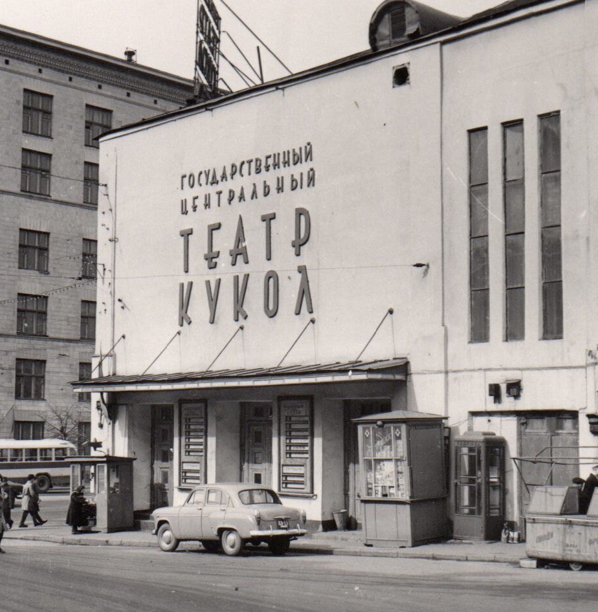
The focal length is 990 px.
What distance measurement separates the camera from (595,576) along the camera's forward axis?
51.5 feet

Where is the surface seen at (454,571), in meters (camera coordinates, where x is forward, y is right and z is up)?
(17.09, 2.69, -4.61)

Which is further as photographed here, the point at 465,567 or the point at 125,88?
the point at 125,88

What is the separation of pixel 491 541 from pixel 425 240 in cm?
704

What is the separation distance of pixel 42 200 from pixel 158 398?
1177 inches

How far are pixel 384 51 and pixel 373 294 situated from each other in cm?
602

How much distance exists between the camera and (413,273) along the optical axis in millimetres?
23403

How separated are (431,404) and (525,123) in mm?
6642

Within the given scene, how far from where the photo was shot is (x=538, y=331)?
21158 millimetres

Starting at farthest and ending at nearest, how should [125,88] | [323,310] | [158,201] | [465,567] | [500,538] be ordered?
[125,88] > [158,201] > [323,310] > [500,538] > [465,567]

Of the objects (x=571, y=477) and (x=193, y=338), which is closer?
(x=571, y=477)

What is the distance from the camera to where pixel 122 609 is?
12804mm

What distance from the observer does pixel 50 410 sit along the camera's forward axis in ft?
183

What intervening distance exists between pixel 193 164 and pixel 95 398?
813cm

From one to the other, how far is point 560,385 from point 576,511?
12.2ft

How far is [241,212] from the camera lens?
27.8m

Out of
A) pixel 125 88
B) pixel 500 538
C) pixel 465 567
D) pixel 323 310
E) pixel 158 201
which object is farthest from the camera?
pixel 125 88

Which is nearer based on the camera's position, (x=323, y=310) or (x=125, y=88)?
(x=323, y=310)

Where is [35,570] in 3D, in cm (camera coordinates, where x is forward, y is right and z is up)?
(1777, -475, -477)

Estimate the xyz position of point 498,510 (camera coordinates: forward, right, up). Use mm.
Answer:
(21415, 4324, -4450)

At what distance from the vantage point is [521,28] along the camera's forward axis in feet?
72.1

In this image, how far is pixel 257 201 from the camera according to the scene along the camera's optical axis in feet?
89.8

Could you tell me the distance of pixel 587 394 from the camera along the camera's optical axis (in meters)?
20.1
